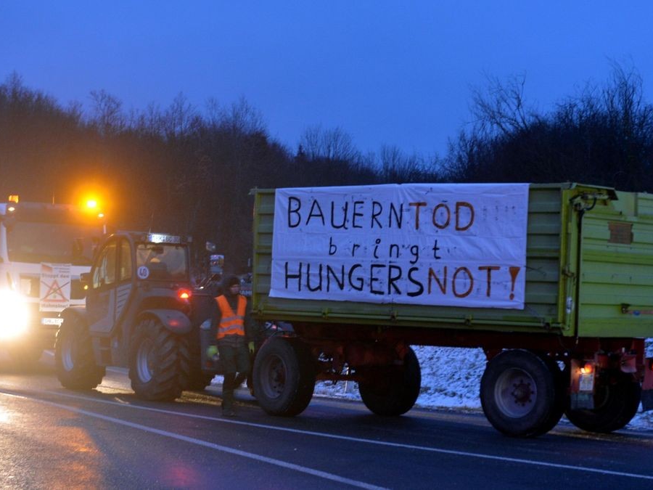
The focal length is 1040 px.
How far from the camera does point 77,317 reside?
17.7 m

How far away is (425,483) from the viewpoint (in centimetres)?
831

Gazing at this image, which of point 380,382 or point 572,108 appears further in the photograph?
point 572,108

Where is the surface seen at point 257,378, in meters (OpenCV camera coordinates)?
(-0.92, 1.79, 13.95)

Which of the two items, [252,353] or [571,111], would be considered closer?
[252,353]

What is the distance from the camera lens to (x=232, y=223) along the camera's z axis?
196 feet

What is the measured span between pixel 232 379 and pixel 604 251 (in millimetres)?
5016

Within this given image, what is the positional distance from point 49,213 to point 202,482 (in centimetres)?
1358

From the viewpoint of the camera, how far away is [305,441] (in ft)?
35.9

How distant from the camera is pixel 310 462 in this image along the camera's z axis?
9.44m

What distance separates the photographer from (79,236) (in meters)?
21.0

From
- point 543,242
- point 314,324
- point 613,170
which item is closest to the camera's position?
point 543,242

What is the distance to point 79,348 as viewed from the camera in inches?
680

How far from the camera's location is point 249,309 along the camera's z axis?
14.6 metres

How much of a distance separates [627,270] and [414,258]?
246 centimetres

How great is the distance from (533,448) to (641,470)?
63.0 inches

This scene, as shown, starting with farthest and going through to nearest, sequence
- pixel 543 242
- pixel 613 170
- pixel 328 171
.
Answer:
pixel 328 171
pixel 613 170
pixel 543 242

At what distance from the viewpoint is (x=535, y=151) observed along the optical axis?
94.5ft

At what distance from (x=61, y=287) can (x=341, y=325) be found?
8.77 metres

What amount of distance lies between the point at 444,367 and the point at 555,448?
9340 millimetres

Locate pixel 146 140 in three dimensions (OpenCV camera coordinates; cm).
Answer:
(-1168, -680, 6752)

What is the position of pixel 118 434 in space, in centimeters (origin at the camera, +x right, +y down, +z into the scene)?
(-222, 202, 1108)

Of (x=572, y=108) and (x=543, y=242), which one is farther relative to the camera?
(x=572, y=108)
